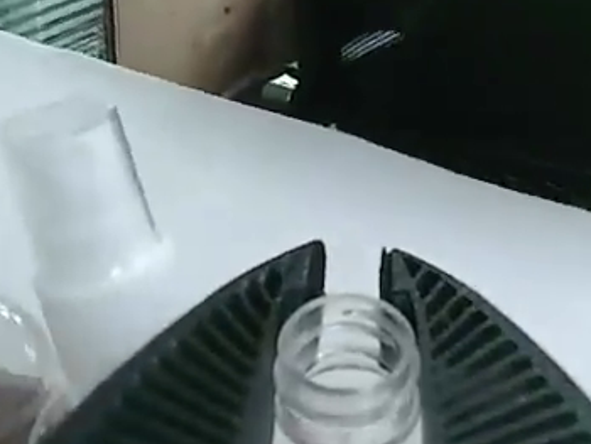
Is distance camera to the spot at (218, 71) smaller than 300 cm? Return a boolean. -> True
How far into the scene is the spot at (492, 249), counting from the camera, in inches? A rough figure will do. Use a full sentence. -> Seen from the camera, the spot at (492, 249) lies at a depth of 14 in.
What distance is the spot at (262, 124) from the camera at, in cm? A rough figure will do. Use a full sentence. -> The distance from the camera to the spot at (262, 124) is 45 cm.
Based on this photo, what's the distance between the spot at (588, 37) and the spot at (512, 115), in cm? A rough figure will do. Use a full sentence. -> The Euclidean distance from the spot at (588, 37) to the spot at (512, 115) measures 8 cm.
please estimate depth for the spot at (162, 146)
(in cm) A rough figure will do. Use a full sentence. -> Seen from the camera, the spot at (162, 146) lies at a depth of 42 cm.
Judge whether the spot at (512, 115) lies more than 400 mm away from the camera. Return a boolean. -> True
